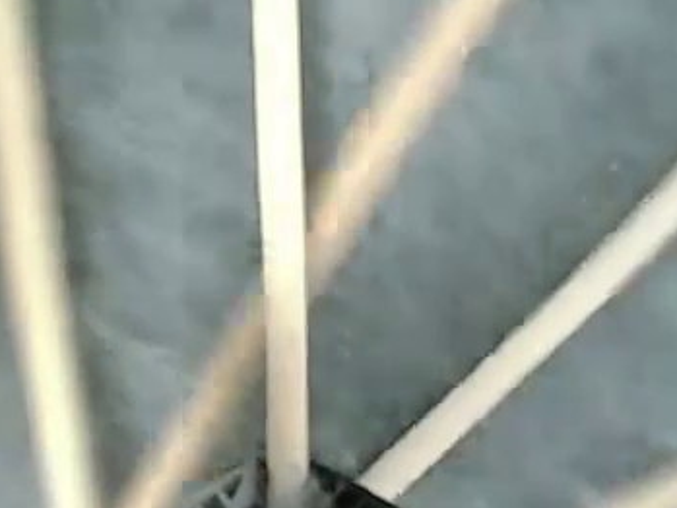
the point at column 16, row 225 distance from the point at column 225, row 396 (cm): 3.1
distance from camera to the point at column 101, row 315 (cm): 10.2
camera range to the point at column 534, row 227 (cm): 9.9
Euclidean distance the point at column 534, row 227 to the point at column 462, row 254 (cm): 0.8
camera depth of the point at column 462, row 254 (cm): 10.1
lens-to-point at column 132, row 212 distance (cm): 9.8
